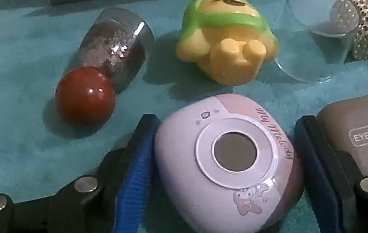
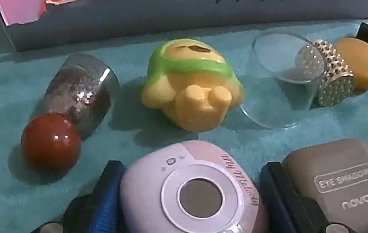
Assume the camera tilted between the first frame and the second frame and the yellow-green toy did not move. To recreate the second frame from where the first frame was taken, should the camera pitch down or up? up
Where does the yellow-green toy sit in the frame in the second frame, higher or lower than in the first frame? lower
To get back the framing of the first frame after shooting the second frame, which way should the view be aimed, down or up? down
